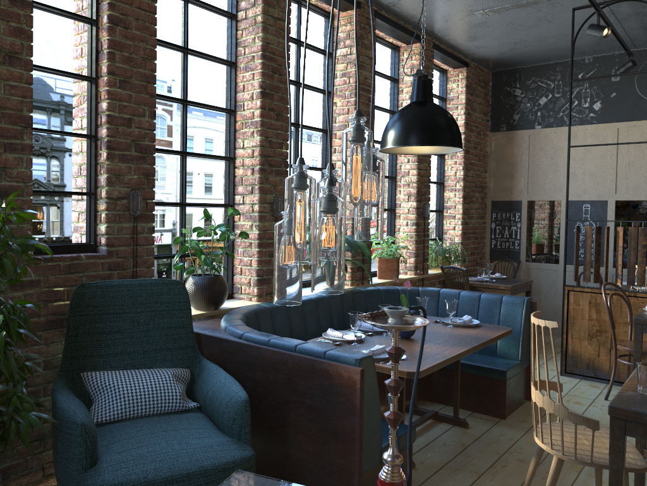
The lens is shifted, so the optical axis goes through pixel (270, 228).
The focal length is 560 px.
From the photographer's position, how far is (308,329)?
401cm

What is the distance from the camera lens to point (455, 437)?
364 cm

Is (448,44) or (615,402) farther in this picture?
(448,44)

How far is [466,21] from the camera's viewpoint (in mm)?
5393

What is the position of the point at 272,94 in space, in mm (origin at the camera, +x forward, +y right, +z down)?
(3950, 7, -949)

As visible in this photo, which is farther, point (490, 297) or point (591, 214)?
point (591, 214)

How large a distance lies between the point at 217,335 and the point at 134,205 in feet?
2.75

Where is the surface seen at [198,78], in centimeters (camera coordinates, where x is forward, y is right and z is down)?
(380, -50, -103)

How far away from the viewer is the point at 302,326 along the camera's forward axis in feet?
13.0

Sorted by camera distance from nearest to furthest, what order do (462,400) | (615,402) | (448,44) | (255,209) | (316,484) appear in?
(615,402)
(316,484)
(255,209)
(462,400)
(448,44)

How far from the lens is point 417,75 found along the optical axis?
351cm

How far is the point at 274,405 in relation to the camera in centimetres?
271

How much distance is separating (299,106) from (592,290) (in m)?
3.06

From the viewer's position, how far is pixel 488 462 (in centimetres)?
328

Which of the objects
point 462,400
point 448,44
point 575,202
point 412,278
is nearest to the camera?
point 462,400

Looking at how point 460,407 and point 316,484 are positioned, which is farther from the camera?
point 460,407

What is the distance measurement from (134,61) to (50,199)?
2.89 ft

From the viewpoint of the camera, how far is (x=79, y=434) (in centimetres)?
206

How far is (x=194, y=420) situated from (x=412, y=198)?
3.90 metres

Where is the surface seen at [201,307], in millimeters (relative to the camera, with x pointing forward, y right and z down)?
(3538, -440, 503)

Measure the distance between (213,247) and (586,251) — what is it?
344 cm

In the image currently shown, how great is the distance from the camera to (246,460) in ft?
7.27

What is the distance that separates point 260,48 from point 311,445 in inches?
103
